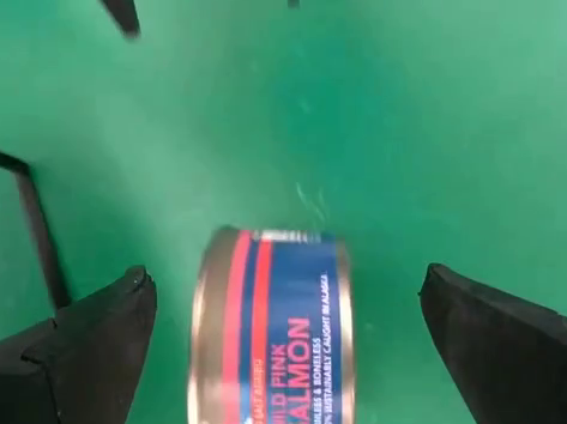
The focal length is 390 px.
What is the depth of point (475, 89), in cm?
18.0
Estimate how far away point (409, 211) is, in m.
0.18
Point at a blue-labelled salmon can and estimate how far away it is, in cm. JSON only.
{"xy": [271, 377], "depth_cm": 9.8}
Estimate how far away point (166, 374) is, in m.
0.19
